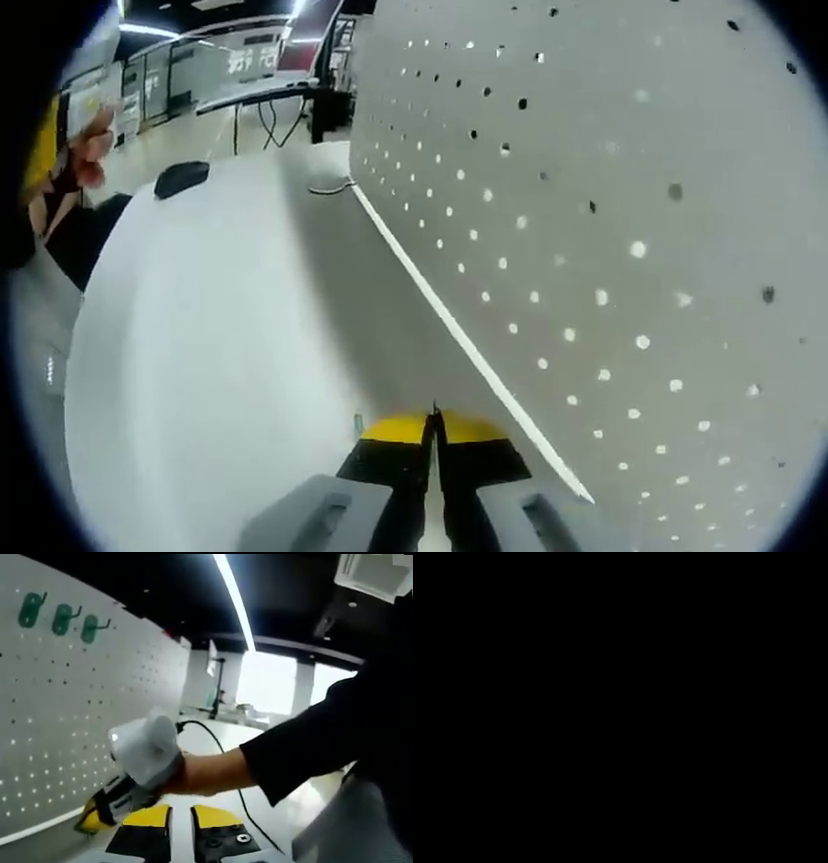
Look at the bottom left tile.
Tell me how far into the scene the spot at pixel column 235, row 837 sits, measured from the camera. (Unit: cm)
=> 7.2 cm.
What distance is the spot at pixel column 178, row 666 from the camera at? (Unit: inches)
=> 21.3 in.
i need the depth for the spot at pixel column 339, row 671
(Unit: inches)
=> 174.1 in.
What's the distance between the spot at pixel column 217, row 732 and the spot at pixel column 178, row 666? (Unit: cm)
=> 90.3 cm.
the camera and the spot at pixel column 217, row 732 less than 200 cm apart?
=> Yes.
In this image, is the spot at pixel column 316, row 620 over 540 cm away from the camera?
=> No.
